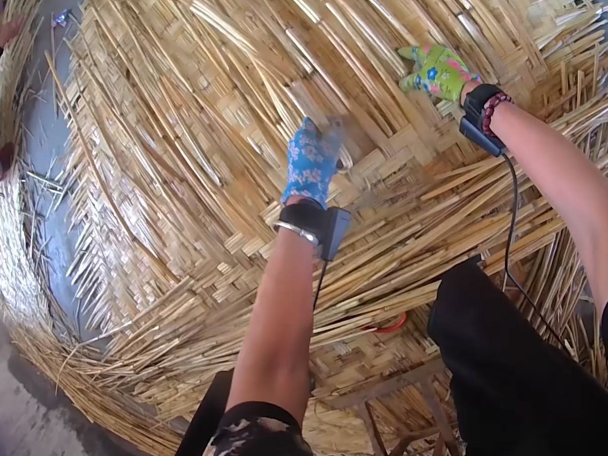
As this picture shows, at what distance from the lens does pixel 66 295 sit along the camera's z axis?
0.816m

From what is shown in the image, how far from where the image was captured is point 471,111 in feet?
0.964

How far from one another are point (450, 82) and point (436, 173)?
6.28 inches

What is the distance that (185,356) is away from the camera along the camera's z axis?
655 mm

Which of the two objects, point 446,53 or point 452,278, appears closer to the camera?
point 446,53

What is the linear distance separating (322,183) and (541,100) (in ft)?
1.289

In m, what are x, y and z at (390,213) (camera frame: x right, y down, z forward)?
(0.135, -0.023, 0.465)

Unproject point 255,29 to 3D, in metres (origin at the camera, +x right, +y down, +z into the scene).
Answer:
(-0.091, -0.334, 0.436)

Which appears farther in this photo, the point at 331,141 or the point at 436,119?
the point at 436,119

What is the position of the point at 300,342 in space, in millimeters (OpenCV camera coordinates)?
(-5, 119, 302)

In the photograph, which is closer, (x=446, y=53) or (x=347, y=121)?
(x=446, y=53)

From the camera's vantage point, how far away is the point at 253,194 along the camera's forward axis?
521 millimetres

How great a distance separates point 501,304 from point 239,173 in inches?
17.37

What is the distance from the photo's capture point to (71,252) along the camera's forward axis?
0.716 metres

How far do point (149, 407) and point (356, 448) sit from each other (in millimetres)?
778

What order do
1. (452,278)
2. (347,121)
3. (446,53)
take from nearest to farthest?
(446,53) → (452,278) → (347,121)

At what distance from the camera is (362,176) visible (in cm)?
45.2

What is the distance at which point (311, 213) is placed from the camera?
352 mm

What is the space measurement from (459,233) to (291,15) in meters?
0.441

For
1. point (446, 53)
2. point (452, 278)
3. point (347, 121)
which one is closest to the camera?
point (446, 53)

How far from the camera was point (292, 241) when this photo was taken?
0.331 metres

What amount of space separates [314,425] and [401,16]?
967mm

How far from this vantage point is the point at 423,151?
42.8 cm
